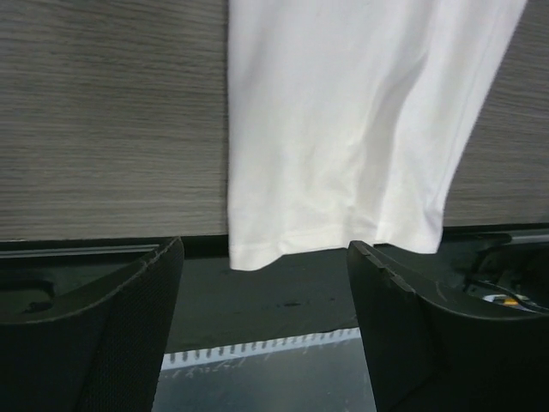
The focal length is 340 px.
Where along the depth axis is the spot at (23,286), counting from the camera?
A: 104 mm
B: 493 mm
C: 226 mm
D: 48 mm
C
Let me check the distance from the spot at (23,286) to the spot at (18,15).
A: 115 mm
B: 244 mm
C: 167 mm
C
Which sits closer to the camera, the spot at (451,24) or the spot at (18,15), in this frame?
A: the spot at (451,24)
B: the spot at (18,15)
B
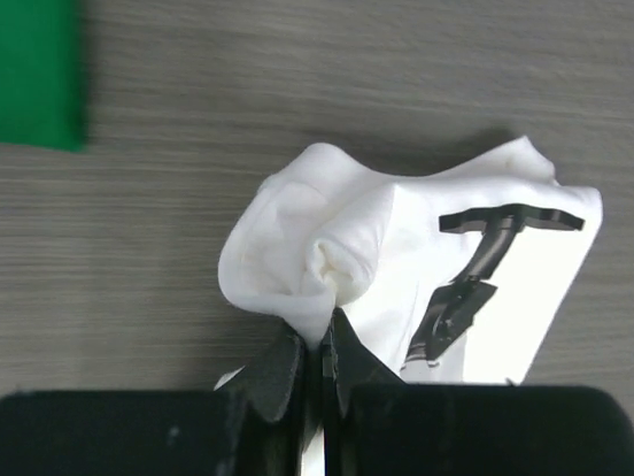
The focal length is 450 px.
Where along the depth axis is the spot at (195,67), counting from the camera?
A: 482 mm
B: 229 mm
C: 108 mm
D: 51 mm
B
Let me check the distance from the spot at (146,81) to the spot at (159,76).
7 mm
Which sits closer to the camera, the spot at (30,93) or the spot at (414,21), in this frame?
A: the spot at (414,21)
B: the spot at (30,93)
B
